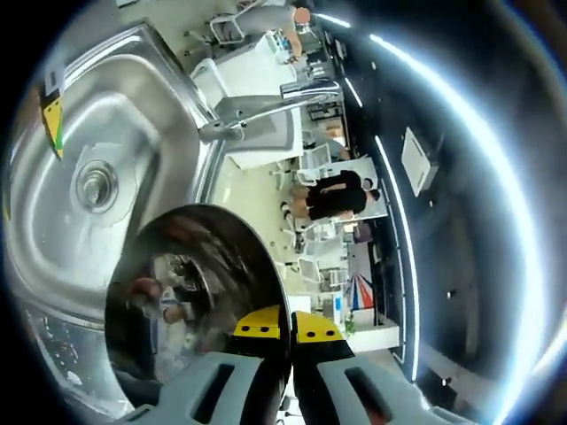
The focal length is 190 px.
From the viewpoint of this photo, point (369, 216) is 3.98 meters away.
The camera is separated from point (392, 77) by 2.37 meters.
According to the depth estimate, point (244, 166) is 1.98 meters from the camera.
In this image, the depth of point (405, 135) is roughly 2.75 meters.
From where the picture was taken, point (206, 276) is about 0.17 meters away.
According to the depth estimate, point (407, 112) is 2.38 meters from the camera.
